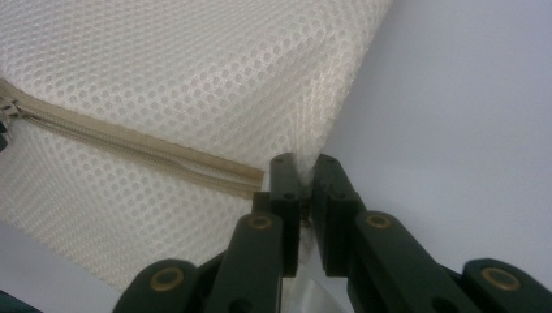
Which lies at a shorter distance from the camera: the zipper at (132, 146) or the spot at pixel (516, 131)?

The zipper at (132, 146)

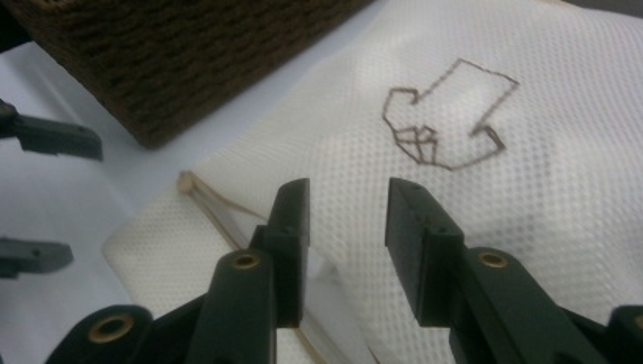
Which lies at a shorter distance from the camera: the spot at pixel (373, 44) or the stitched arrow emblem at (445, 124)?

The stitched arrow emblem at (445, 124)

